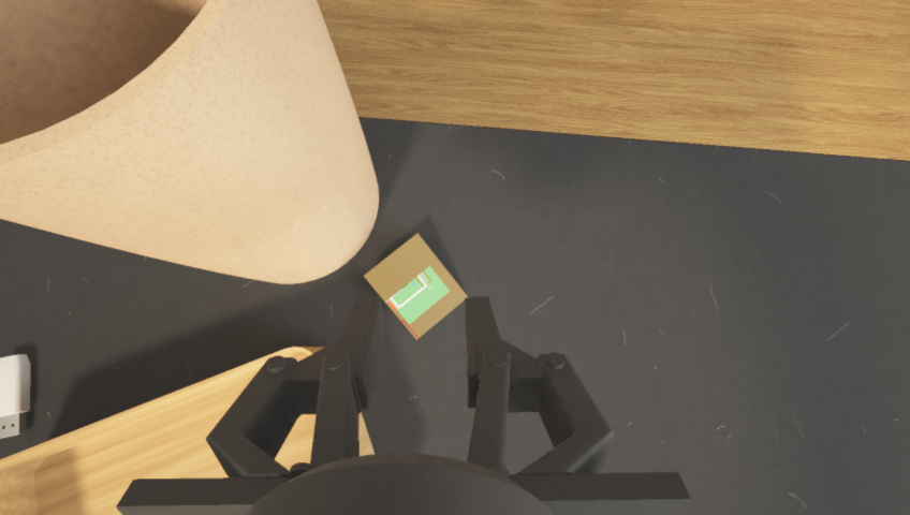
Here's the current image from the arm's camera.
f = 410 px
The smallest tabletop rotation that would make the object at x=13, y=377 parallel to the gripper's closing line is 79°.
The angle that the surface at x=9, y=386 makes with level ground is 1°.
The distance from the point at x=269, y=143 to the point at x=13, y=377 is 26.0 centimetres.
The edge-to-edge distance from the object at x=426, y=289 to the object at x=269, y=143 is 1.7 centimetres.
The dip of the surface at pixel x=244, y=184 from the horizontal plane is 89°.
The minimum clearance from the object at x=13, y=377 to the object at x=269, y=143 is 12.8 centimetres.
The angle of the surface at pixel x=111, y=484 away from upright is 90°.
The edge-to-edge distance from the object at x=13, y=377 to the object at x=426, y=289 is 21.0 centimetres.
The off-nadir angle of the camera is 12°.
